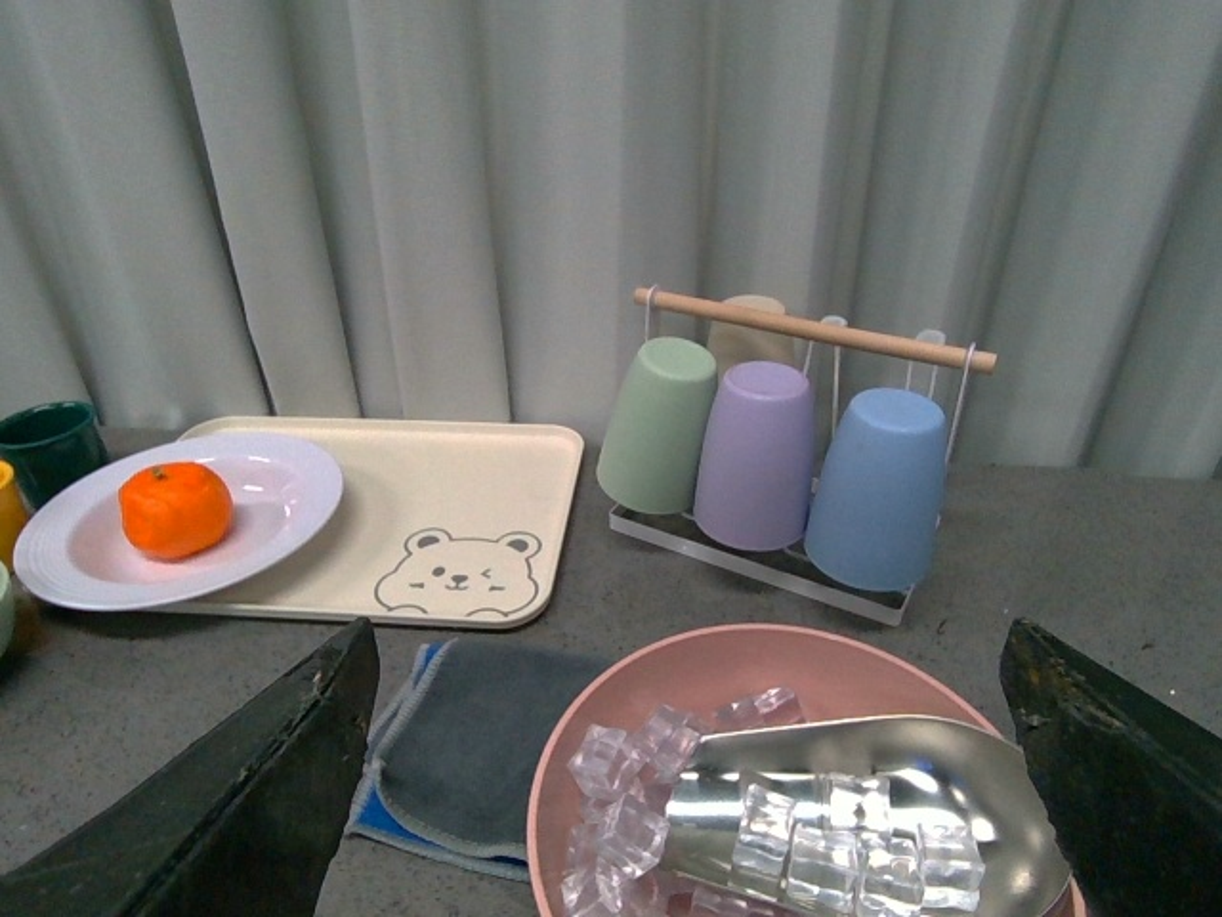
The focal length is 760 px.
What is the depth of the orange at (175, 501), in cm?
56.8
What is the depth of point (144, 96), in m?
0.587
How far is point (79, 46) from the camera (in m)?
0.564
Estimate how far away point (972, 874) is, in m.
0.274
